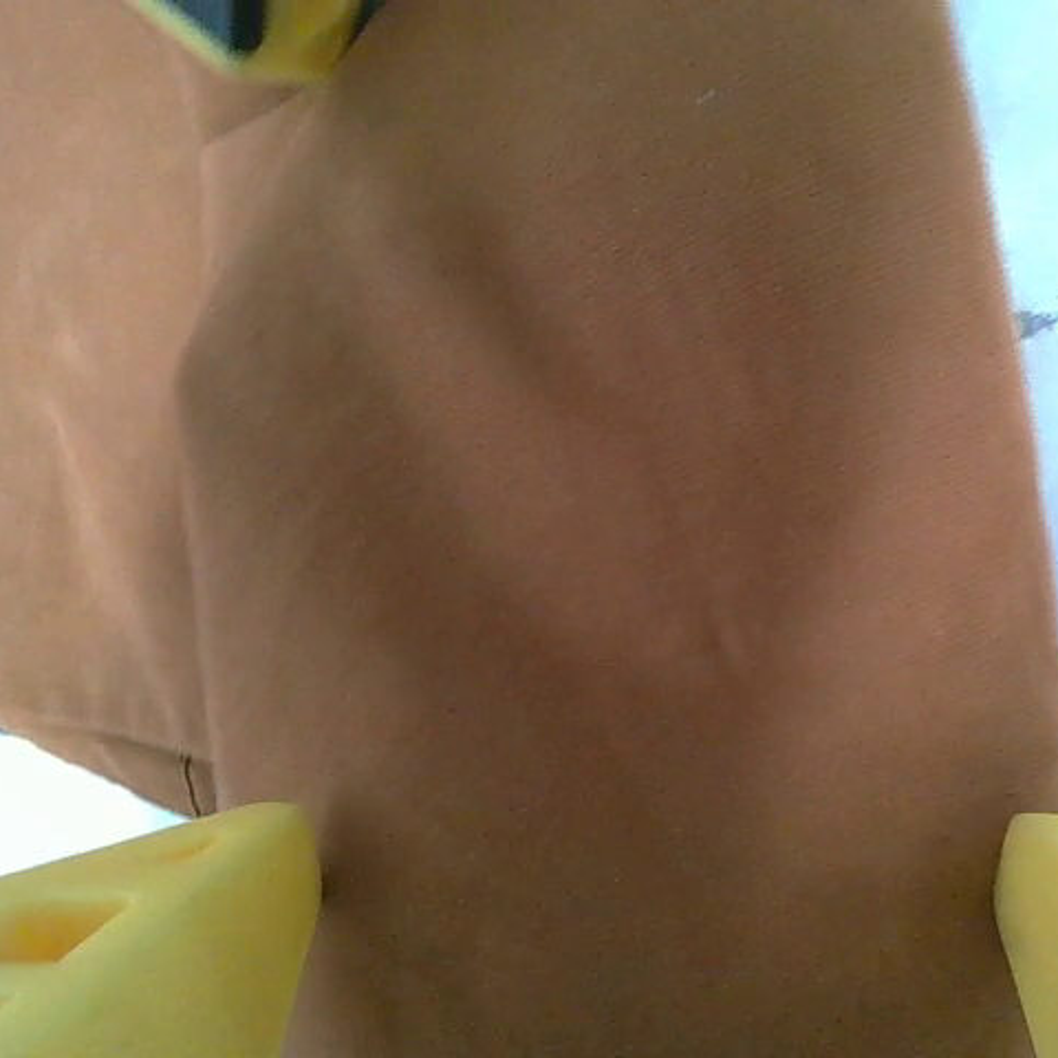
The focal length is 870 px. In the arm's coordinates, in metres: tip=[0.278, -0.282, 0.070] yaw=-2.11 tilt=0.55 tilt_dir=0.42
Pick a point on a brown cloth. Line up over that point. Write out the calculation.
Brown cloth: pixel (499, 461)
Where the gripper would land: (697, 816)
Gap right in the picture ~ -0.026 m
Gap up in the picture ~ 0.042 m
Picture right, in the arm's axes = (cos(yaw), sin(yaw)) = (cos(-2.11), sin(-2.11)) = (-0.513, -0.858)
Picture up, in the arm's axes = (-sin(yaw), cos(yaw)) = (0.858, -0.513)
Move = gap right * picture right + gap up * picture up = -0.026 * (-0.513, -0.858) + 0.042 * (0.858, -0.513) = (0.049, 0.001) m
Target = tip + move = (0.278, -0.282) + (0.049, 0.001) = (0.327, -0.281) m
Distance to move = sqrt(0.049**2 + 0.001**2) = 0.049 m
Lined up before moving (within 0.02 m)? 0.049 >= 0.02, so no
